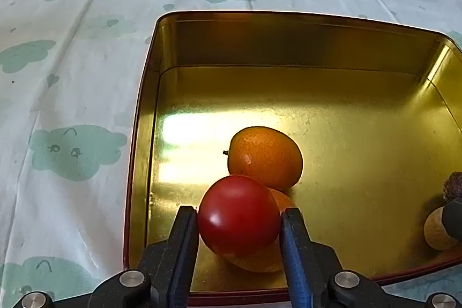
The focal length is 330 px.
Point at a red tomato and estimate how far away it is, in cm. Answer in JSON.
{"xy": [238, 224], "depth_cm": 10.7}
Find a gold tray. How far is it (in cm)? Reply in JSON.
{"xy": [288, 41], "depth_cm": 23.5}
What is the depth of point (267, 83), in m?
0.241
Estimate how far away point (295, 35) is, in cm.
23.0
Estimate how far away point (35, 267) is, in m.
0.140
